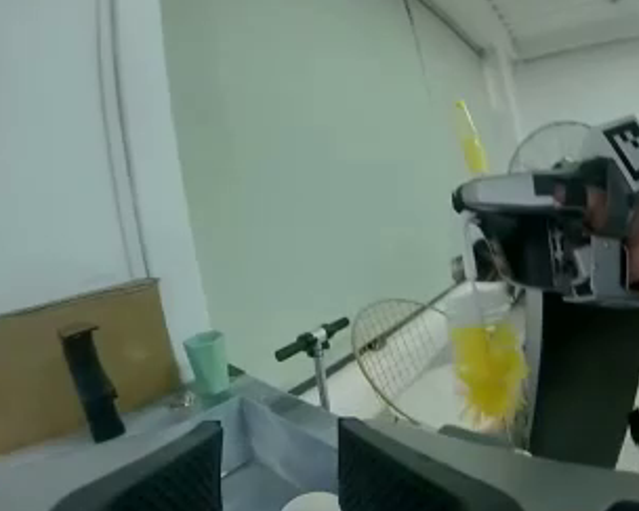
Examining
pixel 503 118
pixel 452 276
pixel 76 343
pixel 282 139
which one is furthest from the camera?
pixel 503 118

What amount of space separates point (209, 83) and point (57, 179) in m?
0.58

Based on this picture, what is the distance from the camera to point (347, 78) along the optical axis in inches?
52.56

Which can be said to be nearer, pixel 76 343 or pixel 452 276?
pixel 76 343

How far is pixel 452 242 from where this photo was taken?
2.16 m

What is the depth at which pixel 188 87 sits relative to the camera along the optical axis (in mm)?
798

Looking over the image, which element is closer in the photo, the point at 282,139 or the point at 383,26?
the point at 282,139

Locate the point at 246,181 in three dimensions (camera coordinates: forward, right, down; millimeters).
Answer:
(943, -222, -230)

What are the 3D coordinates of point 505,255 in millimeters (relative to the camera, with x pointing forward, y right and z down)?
(303, 189, 0)

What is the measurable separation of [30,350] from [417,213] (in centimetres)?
176.2

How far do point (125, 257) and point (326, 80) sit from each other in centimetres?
109.5

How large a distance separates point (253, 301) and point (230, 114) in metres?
0.59

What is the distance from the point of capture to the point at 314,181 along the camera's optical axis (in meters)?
1.16

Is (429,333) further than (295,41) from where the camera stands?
Yes

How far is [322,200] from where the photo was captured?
1.19m

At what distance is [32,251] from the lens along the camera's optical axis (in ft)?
1.32

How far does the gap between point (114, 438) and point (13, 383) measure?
0.19m

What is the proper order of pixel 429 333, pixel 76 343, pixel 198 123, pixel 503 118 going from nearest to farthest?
pixel 76 343
pixel 198 123
pixel 429 333
pixel 503 118

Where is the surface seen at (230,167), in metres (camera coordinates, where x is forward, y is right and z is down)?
(0.900, -0.264, -0.267)

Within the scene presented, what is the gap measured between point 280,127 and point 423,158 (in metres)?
1.12

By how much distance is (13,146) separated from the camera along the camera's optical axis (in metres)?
0.38

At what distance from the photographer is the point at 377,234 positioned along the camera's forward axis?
1.46 m

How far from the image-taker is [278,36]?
41.11 inches
